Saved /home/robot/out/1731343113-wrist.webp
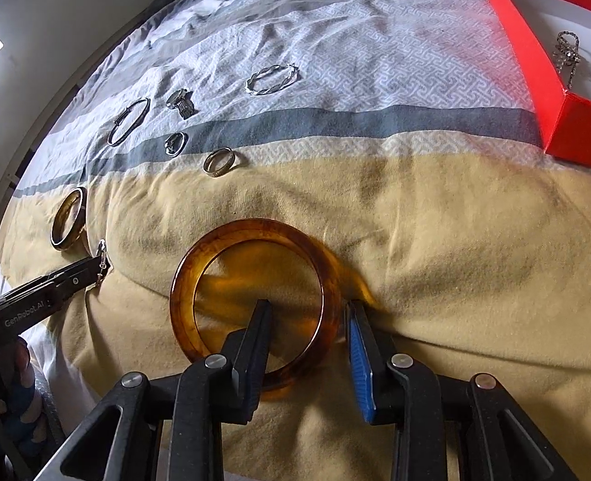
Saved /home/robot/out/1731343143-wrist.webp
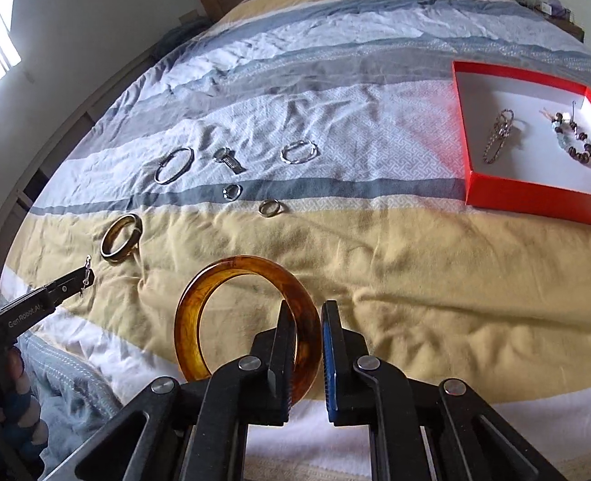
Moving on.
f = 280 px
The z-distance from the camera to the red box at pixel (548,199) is 14.5 cm.
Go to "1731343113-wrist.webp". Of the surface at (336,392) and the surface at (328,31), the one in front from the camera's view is the surface at (336,392).
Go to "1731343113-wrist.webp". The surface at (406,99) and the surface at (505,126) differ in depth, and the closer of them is the surface at (505,126).
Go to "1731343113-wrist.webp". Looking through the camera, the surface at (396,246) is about 9.9 cm away.
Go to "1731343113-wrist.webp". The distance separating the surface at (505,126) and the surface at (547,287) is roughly 8.0 cm.
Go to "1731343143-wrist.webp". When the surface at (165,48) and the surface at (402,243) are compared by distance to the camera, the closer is the surface at (402,243).
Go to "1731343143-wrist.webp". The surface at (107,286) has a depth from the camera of 28.0 cm.
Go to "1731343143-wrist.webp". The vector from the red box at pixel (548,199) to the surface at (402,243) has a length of 12.7 cm.
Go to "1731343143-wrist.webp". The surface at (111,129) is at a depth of 66.2 cm.
